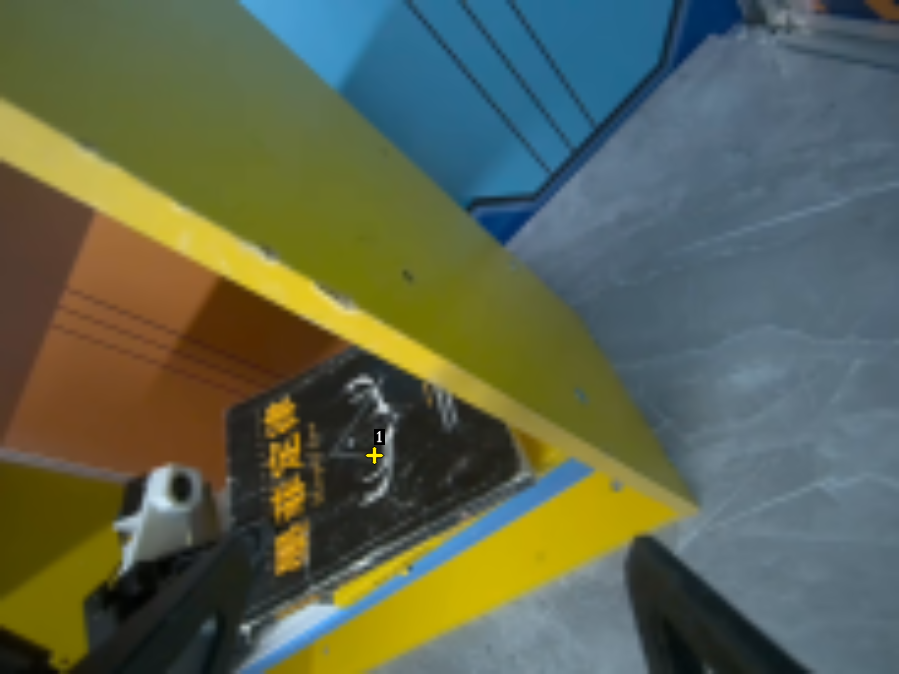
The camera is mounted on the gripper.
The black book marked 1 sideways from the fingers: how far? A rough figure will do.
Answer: Left: 4 cm
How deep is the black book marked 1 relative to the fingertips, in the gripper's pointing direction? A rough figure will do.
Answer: 13 cm
